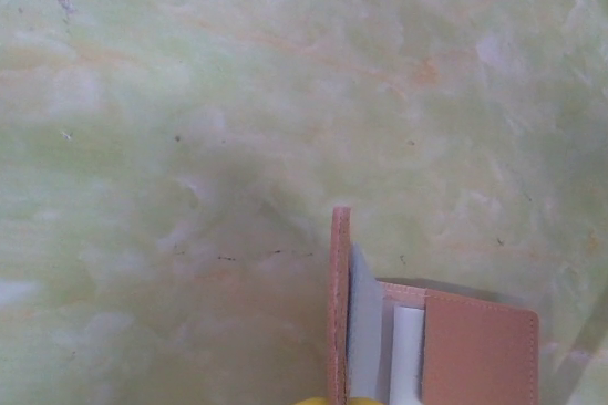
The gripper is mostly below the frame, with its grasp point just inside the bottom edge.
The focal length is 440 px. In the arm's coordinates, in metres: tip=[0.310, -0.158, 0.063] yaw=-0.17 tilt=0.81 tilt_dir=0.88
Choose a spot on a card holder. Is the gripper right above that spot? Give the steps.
Card holder: pixel (480, 370)
Going straight down, the gripper lands at: (266, 373)
Gap right in the picture: about 0.083 m
Gap up in the picture: about 0.000 m
Picture right, in the arm's axes = (cos(yaw), sin(yaw)) = (cos(-0.17), sin(-0.17)) = (0.986, -0.169)
Picture up, in the arm's axes = (-sin(yaw), cos(yaw)) = (0.169, 0.986)
Move = gap right * picture right + gap up * picture up = 0.083 * (0.986, -0.169) + 0.000 * (0.169, 0.986) = (0.082, -0.014) m
Goal = tip + move = (0.310, -0.158) + (0.082, -0.014) = (0.392, -0.172) m
Length of the move = sqrt(0.082^2 + (-0.014)^2) = 0.083 m
Lined up (within 0.02 m)? 0.083 >= 0.02, so no
